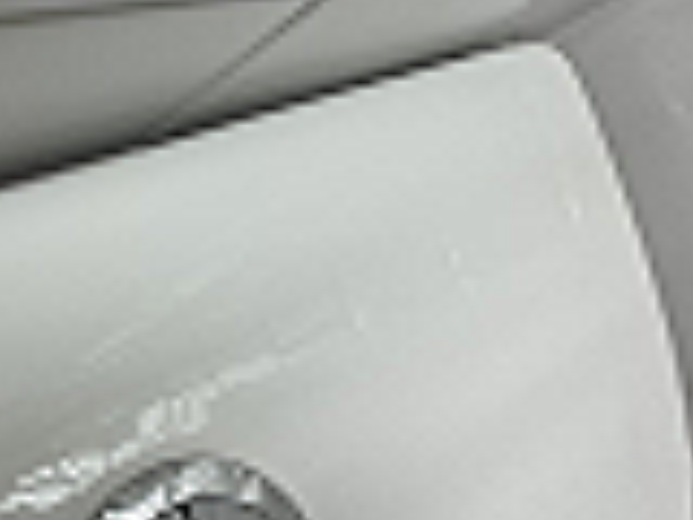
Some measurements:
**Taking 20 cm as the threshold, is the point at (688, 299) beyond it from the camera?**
Yes.

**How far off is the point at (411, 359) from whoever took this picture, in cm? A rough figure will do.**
From the lens, the point at (411, 359) is about 20 cm away.

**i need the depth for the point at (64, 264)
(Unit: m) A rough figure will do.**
Along the camera's viewing axis, the point at (64, 264) is 0.14 m out.

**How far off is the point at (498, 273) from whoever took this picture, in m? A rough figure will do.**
Looking through the camera, the point at (498, 273) is about 0.23 m away.

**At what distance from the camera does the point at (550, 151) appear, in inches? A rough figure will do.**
In camera coordinates, the point at (550, 151) has a depth of 11 in.

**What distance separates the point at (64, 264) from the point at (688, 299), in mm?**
The real-world distance between the point at (64, 264) and the point at (688, 299) is approximately 269 mm.

